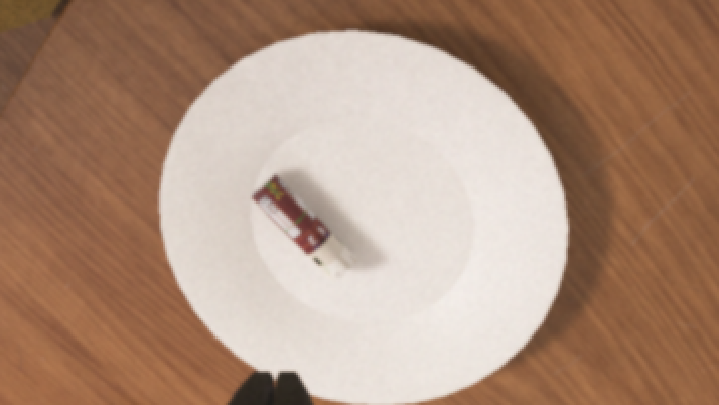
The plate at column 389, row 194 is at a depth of 27.3 centimeters.
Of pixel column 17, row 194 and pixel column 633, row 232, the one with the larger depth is pixel column 17, row 194.
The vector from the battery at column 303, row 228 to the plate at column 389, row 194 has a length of 3.8 centimeters.
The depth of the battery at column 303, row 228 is 27.0 centimeters.
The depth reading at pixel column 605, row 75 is 24.2 centimeters.
